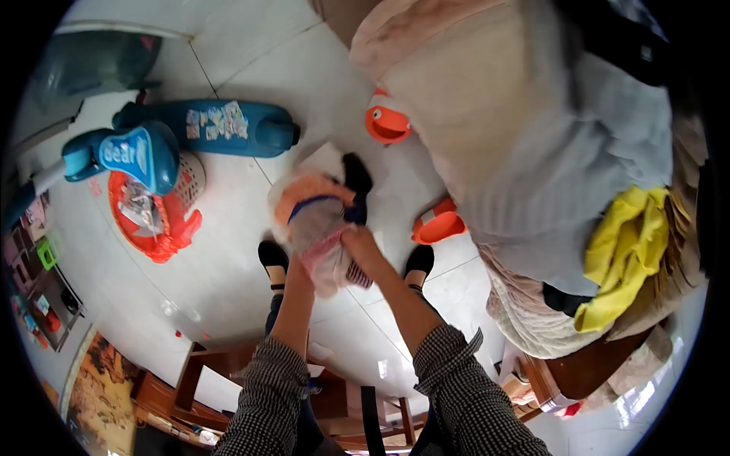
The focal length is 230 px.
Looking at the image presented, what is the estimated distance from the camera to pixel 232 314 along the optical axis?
2.367 feet

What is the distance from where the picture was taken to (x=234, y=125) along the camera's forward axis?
1.385ft

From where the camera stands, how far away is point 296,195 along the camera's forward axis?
1.219 ft

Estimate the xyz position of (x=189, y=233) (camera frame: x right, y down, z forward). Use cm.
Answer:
(-36.9, 3.0, 41.7)

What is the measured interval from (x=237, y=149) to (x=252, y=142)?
5.2 centimetres

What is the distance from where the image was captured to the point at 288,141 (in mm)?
419

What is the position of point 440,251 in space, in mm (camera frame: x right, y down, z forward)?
(244, 94, 658)

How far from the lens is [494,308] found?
54.7 cm

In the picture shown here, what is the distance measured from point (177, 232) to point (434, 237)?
2.050 ft

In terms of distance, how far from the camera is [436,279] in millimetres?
736

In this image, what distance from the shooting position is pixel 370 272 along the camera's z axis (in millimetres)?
358

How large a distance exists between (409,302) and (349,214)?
0.168 metres

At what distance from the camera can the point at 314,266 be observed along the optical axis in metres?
0.364

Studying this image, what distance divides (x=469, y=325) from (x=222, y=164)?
1172 mm

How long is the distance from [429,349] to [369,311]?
1.780 ft

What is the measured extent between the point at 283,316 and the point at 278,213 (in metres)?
0.174

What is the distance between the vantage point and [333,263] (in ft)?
1.246

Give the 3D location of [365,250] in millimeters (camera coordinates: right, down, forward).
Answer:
(13, 47, 357)
